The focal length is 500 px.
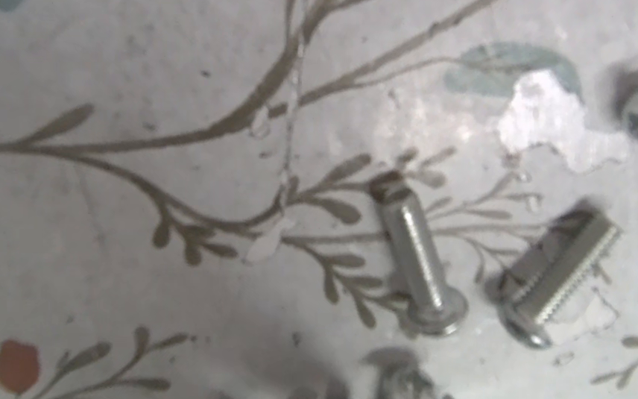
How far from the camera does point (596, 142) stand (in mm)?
82

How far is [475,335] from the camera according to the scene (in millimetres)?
98

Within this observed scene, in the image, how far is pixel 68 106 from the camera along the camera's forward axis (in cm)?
6.9

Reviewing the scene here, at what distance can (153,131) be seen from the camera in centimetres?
7.3

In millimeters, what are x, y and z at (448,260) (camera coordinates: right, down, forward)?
(22, 9, 89)

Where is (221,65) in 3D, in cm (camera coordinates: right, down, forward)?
(-1.4, -1.8, 7.0)

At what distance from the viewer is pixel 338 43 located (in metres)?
0.070

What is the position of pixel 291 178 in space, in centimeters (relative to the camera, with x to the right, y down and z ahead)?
(-0.5, -0.3, 7.9)

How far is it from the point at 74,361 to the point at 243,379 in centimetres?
3.0

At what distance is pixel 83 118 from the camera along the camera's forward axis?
7.1cm

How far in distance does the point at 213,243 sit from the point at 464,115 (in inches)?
1.73

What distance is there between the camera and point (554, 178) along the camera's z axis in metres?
0.085

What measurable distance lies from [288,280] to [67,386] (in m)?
0.044

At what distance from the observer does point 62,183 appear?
75 mm

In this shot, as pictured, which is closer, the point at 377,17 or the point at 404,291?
the point at 377,17

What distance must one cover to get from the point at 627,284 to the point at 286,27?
0.254 ft

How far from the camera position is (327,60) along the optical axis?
7.1cm

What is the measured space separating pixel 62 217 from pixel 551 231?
0.081 metres

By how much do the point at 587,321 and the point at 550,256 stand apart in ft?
0.058
